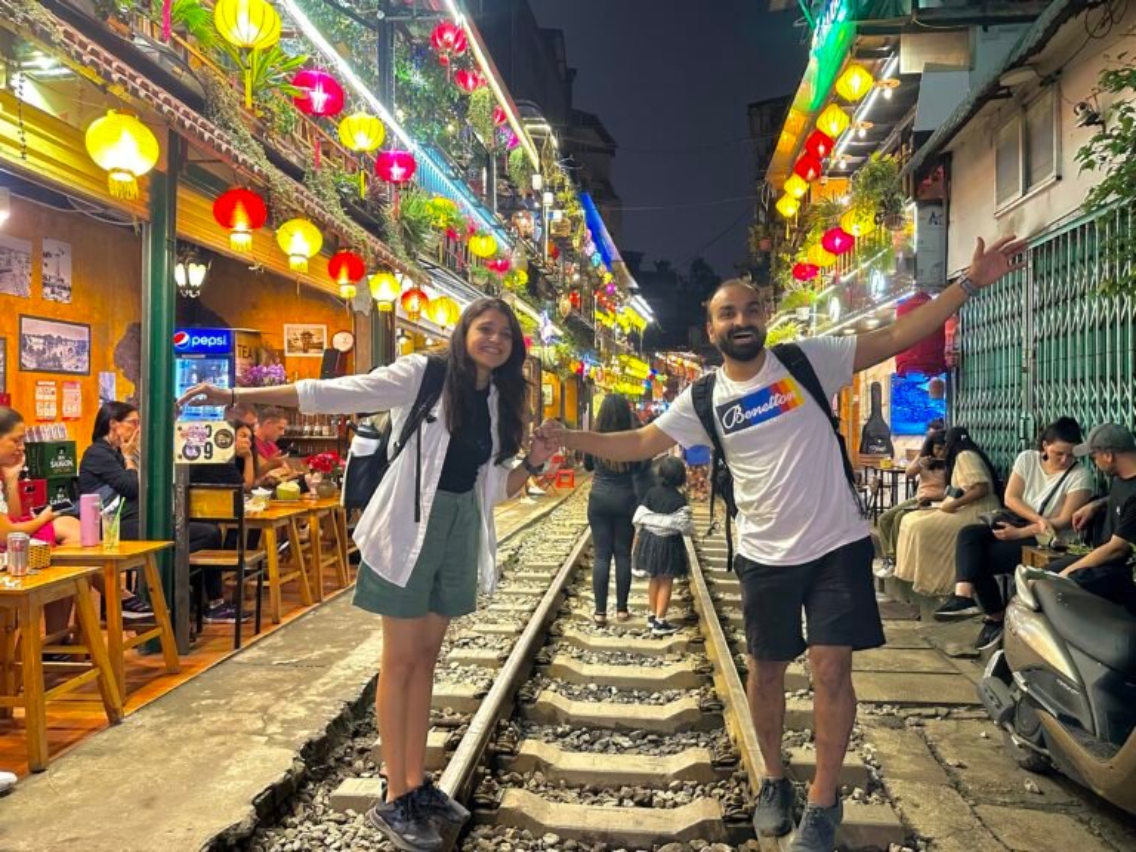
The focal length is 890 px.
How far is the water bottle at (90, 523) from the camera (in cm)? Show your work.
Edges: (89, 494), (91, 546)
Real size ≈ 35.1 cm
Size in the image = √((91 - 89)² + (546 - 494)²) = 52 px
Distance = focal length × real size / size in the image = 890 × 35.1 / 52 = 600.8 cm
